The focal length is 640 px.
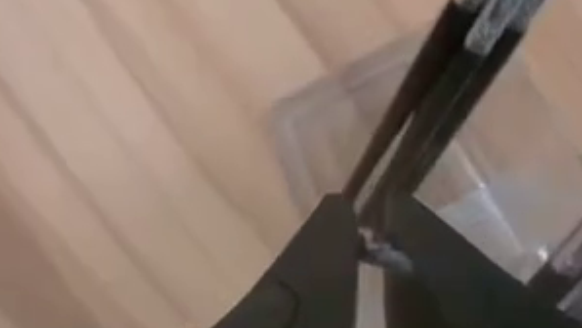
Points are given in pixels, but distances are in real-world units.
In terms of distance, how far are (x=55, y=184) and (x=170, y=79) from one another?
54mm

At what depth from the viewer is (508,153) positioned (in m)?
0.222

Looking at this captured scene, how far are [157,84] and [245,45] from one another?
0.033m

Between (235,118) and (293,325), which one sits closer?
(293,325)

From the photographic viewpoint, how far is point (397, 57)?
217mm

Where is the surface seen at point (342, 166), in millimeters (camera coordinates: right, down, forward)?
(18, 1, 222)

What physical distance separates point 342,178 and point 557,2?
98 millimetres

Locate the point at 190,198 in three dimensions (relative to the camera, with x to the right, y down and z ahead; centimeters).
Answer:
(-3.5, 1.1, 22.2)

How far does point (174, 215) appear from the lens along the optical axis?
0.222m

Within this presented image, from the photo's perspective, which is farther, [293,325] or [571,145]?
[571,145]

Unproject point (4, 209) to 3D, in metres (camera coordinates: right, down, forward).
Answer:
(-0.098, 0.015, 0.221)

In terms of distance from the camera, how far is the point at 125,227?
0.730 feet

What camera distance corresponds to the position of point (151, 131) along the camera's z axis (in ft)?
0.720

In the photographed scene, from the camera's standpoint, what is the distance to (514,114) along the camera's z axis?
0.723 feet

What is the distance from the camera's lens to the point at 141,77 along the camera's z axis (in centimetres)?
21.8

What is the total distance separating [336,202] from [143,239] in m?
0.136

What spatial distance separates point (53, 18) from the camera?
0.707 feet

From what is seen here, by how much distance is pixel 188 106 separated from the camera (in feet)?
0.718

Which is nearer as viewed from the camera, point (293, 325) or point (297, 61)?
point (293, 325)

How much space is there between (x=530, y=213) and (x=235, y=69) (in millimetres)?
115

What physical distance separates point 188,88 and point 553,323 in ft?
0.560
